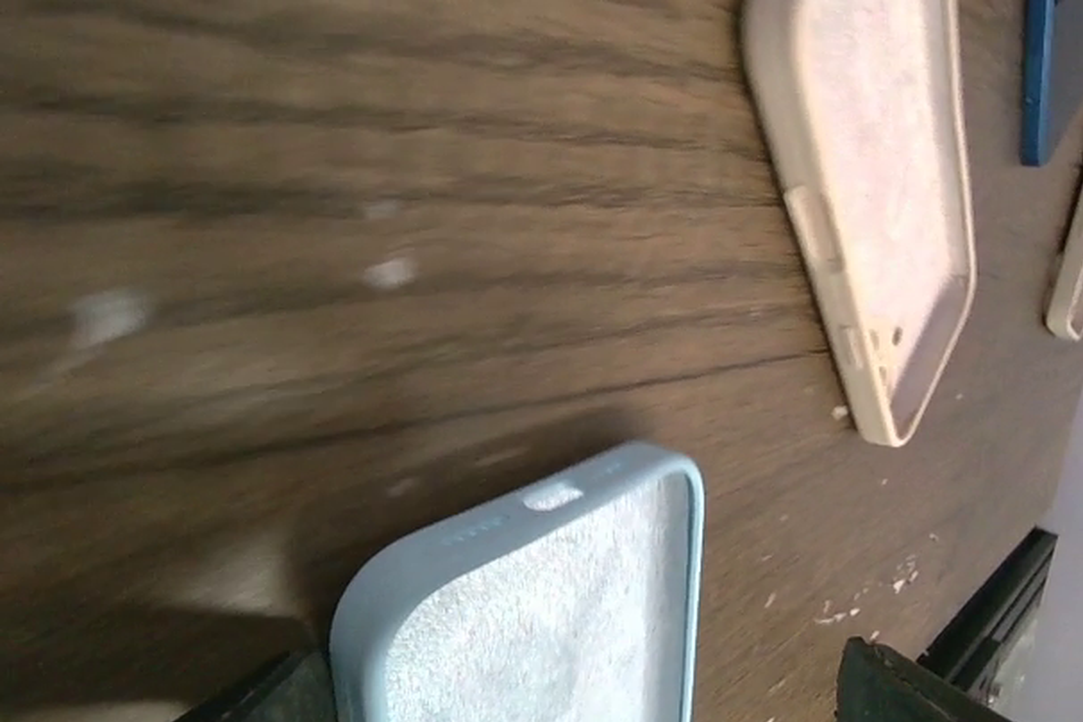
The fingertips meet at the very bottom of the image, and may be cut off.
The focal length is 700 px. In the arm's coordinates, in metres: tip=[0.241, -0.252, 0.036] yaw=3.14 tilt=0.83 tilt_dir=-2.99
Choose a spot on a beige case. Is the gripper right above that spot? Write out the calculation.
Beige case: pixel (876, 197)
Spot straight below the gripper: (489, 633)
Offset right in the image ~ 0.144 m
Offset up in the image ~ 0.063 m
Image right, in the arm's axes = (cos(yaw), sin(yaw)) = (cos(3.14), sin(3.14)) = (-1.000, 0.002)
Image up, in the arm's axes = (-sin(yaw), cos(yaw)) = (-0.002, -1.000)
Move = offset right * image right + offset up * image up = 0.144 * (-1.000, 0.002) + 0.063 * (-0.002, -1.000) = (-0.144, -0.063) m
Goal = tip + move = (0.241, -0.252) + (-0.144, -0.063) = (0.097, -0.315) m
Length of the move = sqrt((-0.144)**2 + (-0.063)**2) = 0.157 m
Lined up (within 0.02 m)? 0.157 >= 0.02, so no
